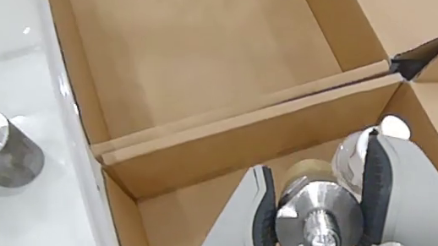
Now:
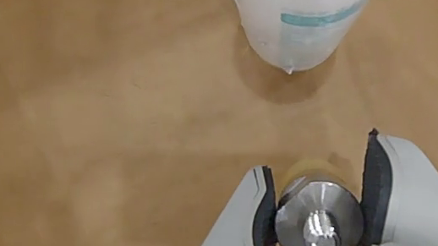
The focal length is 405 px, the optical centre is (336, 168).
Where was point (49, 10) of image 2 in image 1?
[218, 195]
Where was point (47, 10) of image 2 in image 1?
[217, 195]
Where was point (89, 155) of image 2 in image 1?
out of view
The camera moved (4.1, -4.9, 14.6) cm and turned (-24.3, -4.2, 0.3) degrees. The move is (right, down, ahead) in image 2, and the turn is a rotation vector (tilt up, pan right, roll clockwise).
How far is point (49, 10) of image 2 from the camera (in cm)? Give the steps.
Match in image 1: (218, 195)
Lens distortion: too large to triangulate
Depth by eye ~ 15.0 cm
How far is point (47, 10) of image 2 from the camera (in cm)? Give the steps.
Match in image 1: (217, 195)
Lens distortion: too large to triangulate
Depth by eye ~ 15.0 cm
